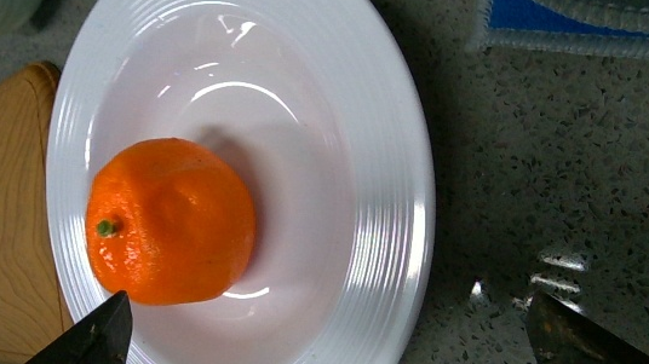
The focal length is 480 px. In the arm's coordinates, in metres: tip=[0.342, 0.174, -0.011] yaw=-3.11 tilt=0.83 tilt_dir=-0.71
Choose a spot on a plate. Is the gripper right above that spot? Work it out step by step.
Plate: at (231, 41)
Going straight down, the gripper lands at: (422, 272)
Offset right in the image ≈ -0.093 m
Offset up in the image ≈ 0.089 m
Image right, in the arm's axes = (cos(yaw), sin(yaw)) = (cos(-3.11), sin(-3.11)) = (-1.000, -0.032)
Image up, in the arm's axes = (-sin(yaw), cos(yaw)) = (0.032, -1.000)
Move = offset right × image right + offset up × image up = -0.093 × (-1.000, -0.032) + 0.089 × (0.032, -1.000) = (0.096, -0.086) m
Target = tip + move = (0.342, 0.174) + (0.096, -0.086) = (0.438, 0.088) m
Distance to move = √(0.096² + (-0.086)²) = 0.129 m
Lined up (within 0.02 m)? 0.129 ≥ 0.02, so no
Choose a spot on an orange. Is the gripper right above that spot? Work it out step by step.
Orange: at (170, 217)
Going straight down, the gripper lands at: (422, 272)
Offset right in the image ≈ -0.089 m
Offset up in the image ≈ 0.013 m
Image right, in the arm's axes = (cos(yaw), sin(yaw)) = (cos(-3.11), sin(-3.11)) = (-1.000, -0.032)
Image up, in the arm's axes = (-sin(yaw), cos(yaw)) = (0.032, -1.000)
Move = offset right × image right + offset up × image up = -0.089 × (-1.000, -0.032) + 0.013 × (0.032, -1.000) = (0.089, -0.010) m
Target = tip + move = (0.342, 0.174) + (0.089, -0.010) = (0.431, 0.164) m
Distance to move = √(0.089² + (-0.010)²) = 0.090 m
Lined up (within 0.02 m)? 0.090 ≥ 0.02, so no
